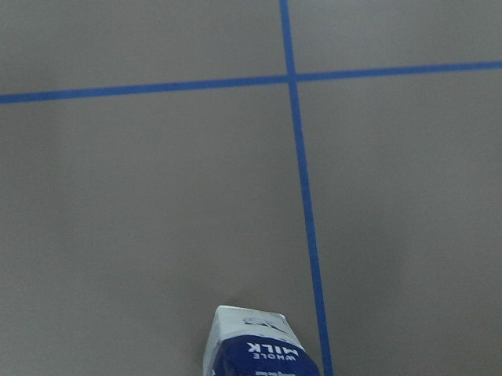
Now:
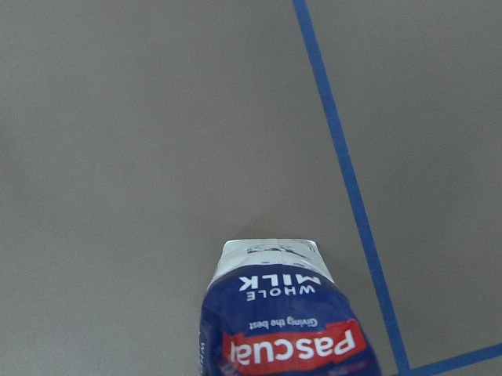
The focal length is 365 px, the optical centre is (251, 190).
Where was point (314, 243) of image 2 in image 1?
[283, 316]
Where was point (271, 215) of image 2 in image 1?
[253, 290]
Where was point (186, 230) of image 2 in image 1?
[185, 293]
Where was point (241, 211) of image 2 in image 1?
[231, 284]
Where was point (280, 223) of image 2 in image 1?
[259, 297]
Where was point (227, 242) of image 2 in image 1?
[217, 307]
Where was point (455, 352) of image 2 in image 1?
out of view
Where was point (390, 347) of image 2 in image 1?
out of view
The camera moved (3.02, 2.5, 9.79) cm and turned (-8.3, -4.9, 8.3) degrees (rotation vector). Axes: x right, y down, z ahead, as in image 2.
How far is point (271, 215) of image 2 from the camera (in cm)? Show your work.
Same point in image 1: (253, 290)
Lens distortion: small
With the camera's turn undone = (253, 290) rotated by (8.3, 4.9, -8.3) degrees = (294, 232)
Shift in x = 294 − 271 = 23 px
Pixels from centre = 294 − 251 = 43 px
Depth = (focal length × move right − pixels from centre × move ahead) ÷ shift = (365 × 3.02 − 43 × 9.79) ÷ 23 = (1102.3 − 420.97) ÷ 23 = 681.33 ÷ 23 = 29.6 cm
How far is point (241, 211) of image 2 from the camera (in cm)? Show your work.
Same point in image 1: (231, 284)
Lens distortion: small
With the camera's turn undone = (231, 284) rotated by (8.3, 4.9, -8.3) degrees = (272, 229)
Shift in x = 272 − 241 = 31 px
Pixels from centre = 272 − 251 = 21 px
Depth = (focal length × move right − pixels from centre × move ahead) ÷ shift = (365 × 3.02 − 21 × 9.79) ÷ 31 = (1102.3 − 205.59) ÷ 31 = 896.71 ÷ 31 = 28.9 cm
